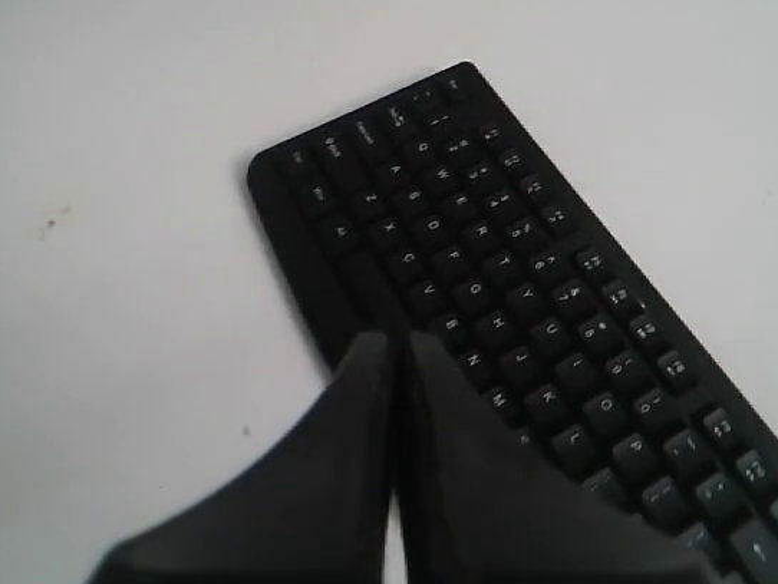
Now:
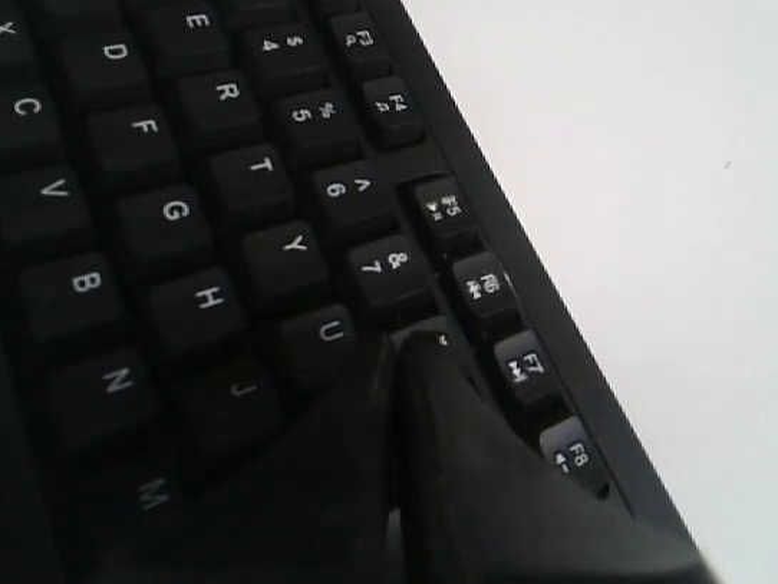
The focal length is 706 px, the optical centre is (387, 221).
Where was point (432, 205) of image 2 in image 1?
[586, 263]
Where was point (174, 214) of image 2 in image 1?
[475, 290]
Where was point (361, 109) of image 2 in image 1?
[542, 223]
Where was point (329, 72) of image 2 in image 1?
[523, 208]
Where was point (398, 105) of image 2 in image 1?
[560, 216]
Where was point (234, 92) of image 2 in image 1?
[485, 230]
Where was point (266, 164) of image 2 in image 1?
[506, 260]
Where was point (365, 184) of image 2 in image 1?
[552, 259]
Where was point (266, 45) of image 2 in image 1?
[492, 203]
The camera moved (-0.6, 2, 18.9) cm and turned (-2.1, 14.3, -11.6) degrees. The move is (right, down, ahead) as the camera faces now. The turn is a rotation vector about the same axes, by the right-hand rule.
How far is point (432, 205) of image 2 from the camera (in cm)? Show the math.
Same point in image 1: (586, 263)
Lens distortion: small
With the camera's turn undone = (586, 263) rotated by (2.1, -14.3, 11.6) degrees = (396, 256)
Parallax in y = 256 - 205 = 51 px
Pixels from centre = 256 - 221 = 35 px
Depth = (focal length · move down - pixels from centre · move ahead) / parallax = (706 · 2 - 35 · 18.9) / 51 = (1412 - 661.5) / 51 = 750.5 / 51 = 14.7 cm
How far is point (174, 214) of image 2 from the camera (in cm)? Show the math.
Same point in image 1: (475, 290)
Lens distortion: small
With the camera's turn undone = (475, 290) rotated by (2.1, -14.3, 11.6) degrees = (286, 263)
Parallax in x = 286 - 174 = 112 px
Pixels from centre = 286 - 387 = -101 px
Depth = (focal length · move right - pixels from centre · move ahead) / parallax = (706 · (-0.6) - (-101) · 18.9) / 112 = (-423.6 - (-1908.9)) / 112 = 1485.3 / 112 = 13.3 cm
